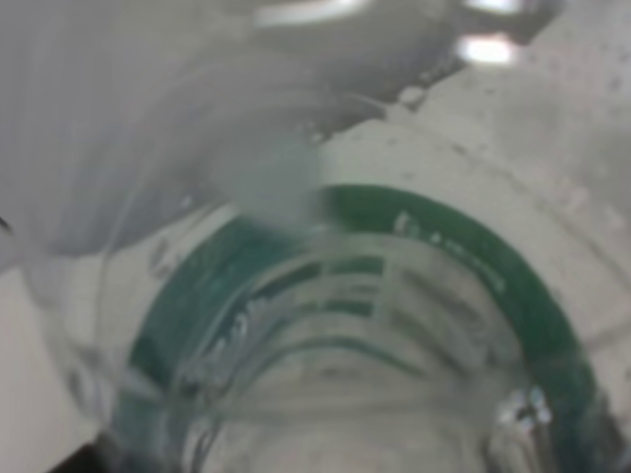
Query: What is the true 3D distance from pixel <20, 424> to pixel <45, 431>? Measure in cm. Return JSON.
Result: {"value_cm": 1.2}
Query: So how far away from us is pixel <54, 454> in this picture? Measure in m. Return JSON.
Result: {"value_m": 0.230}
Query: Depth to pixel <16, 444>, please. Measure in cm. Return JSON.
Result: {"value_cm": 23.7}
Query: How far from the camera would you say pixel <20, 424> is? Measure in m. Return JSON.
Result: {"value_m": 0.242}
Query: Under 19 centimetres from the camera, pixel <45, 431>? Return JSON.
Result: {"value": false}
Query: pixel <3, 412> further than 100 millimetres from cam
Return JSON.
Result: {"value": true}
